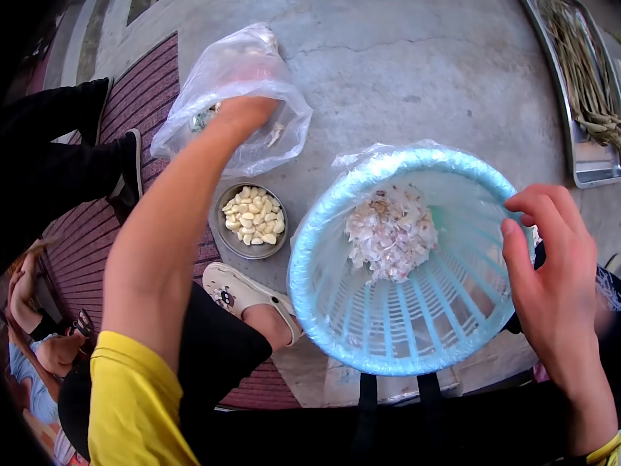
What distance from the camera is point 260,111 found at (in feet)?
0.932

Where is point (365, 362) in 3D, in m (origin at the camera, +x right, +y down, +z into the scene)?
(0.059, 0.147, 0.238)

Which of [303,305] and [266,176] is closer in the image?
[303,305]

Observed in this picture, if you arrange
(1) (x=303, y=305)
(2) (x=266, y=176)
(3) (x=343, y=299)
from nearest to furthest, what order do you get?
(1) (x=303, y=305) < (3) (x=343, y=299) < (2) (x=266, y=176)

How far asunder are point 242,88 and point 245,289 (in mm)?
362

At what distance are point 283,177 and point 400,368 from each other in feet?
1.170

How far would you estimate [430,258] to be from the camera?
0.359 meters

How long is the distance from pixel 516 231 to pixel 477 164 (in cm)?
6.2

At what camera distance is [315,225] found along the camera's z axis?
0.189m

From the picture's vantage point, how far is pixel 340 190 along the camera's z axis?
0.564ft

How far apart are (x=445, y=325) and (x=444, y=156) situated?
22.4cm

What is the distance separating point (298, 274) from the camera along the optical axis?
8.11 inches

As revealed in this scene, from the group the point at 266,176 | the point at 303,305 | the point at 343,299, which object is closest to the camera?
the point at 303,305

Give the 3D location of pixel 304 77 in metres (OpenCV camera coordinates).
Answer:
(-0.019, -0.271, 0.353)

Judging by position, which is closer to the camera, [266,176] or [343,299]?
[343,299]

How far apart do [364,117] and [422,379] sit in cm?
43.5

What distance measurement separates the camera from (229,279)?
462 mm

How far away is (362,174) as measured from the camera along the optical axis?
0.164m

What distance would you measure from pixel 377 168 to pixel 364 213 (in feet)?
0.496

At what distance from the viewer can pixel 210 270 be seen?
47.9 cm

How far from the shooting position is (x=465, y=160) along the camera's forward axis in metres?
0.150

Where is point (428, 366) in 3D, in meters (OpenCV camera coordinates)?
(0.135, 0.161, 0.227)
